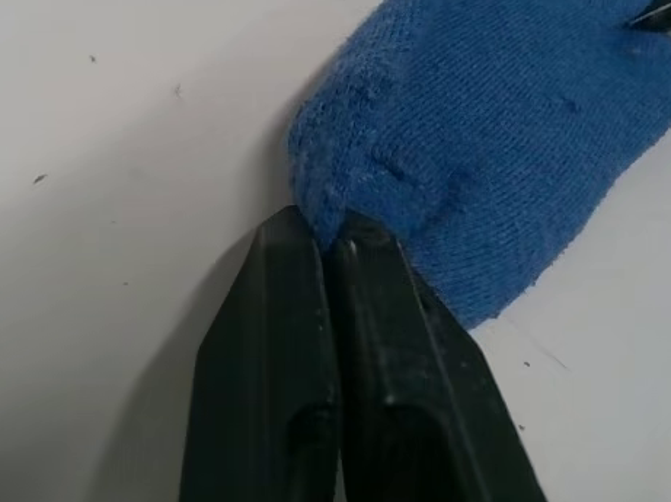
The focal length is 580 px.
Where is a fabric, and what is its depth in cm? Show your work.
Pixel: (473, 121)
Edges: (375, 12), (597, 203)
Size in pixels = √((597 − 375)² + (203 − 12)²) = 293 px
Real size ≈ 6.3 cm
Depth = focal length × real size / size in pixels = 580 × 6.3 / 293 = 12.5 cm
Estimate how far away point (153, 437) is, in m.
0.077
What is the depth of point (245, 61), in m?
0.116
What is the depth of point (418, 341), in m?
0.064
